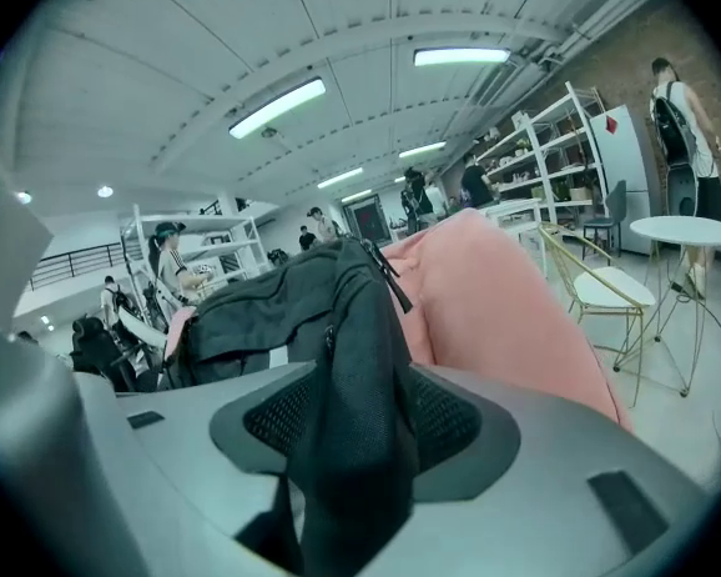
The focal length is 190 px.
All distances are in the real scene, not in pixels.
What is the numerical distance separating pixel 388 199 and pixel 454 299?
21.133 ft

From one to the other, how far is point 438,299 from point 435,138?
569.5cm

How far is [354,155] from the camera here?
4.02m

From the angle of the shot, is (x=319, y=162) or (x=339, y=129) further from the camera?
(x=319, y=162)

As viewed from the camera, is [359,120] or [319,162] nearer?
[359,120]

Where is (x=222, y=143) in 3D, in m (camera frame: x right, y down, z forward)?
(-2.076, -2.118, 1.969)

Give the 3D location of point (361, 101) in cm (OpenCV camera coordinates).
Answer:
(-0.5, -283.8, 211.0)

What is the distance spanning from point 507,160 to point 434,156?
2.94 meters

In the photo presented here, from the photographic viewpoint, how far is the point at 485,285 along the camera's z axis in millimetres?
181

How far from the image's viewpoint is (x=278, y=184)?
4.25 meters

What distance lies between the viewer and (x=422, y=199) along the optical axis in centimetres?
274.5

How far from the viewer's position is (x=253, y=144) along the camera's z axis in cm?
234.8

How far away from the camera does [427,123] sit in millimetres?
3071

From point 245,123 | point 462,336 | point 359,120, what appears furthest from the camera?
point 359,120

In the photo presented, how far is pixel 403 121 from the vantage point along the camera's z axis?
290.9 cm

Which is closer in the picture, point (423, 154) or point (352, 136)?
point (352, 136)

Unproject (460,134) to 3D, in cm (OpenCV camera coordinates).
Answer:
(267.4, -406.0, 370.7)

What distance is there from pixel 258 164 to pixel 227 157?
2.325 ft

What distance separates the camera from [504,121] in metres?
2.44

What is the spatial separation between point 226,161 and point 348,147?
2550 millimetres

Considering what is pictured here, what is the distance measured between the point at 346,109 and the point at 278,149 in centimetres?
142.6

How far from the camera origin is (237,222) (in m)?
2.86

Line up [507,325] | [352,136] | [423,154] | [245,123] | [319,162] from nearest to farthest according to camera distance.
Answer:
[507,325], [245,123], [352,136], [319,162], [423,154]
